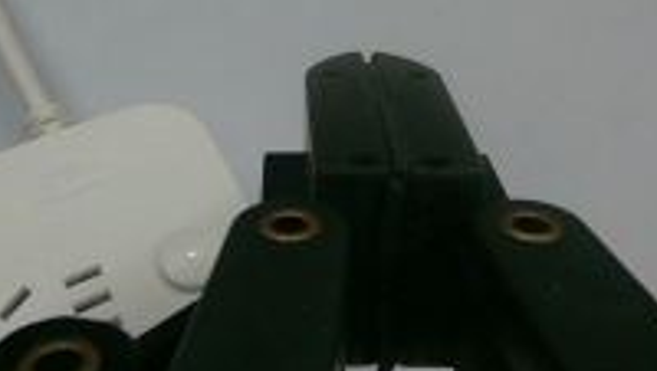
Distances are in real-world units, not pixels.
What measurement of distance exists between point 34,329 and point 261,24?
7.36 inches

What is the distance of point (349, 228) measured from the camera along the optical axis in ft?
0.277

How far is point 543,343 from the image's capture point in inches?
2.48

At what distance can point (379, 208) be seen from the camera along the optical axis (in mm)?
84

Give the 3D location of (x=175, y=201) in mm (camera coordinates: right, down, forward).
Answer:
(-35, 4, 164)

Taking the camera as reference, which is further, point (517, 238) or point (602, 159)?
point (602, 159)

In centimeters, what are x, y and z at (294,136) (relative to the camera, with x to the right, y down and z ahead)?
(-1.1, -1.5, 21.4)

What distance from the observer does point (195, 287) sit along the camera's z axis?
0.152m

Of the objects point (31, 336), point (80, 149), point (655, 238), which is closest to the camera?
point (31, 336)

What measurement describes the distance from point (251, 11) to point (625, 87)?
0.126 m

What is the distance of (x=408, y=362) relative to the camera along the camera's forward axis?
9.0 centimetres

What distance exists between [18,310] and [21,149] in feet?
0.137

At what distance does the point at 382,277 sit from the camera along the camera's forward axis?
8.6cm

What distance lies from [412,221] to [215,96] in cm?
14.8

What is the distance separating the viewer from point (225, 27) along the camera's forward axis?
0.238 m

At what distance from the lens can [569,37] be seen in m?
0.241

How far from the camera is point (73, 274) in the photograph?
152 millimetres

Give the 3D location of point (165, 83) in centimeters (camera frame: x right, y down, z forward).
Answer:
(-5.2, -3.2, 22.3)

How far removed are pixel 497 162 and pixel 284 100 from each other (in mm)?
68

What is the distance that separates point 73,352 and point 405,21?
0.650ft

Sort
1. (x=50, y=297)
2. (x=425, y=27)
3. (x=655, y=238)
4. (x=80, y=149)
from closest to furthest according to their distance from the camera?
(x=50, y=297)
(x=80, y=149)
(x=655, y=238)
(x=425, y=27)

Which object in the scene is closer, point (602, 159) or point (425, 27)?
point (602, 159)

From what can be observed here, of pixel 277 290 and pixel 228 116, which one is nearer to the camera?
pixel 277 290
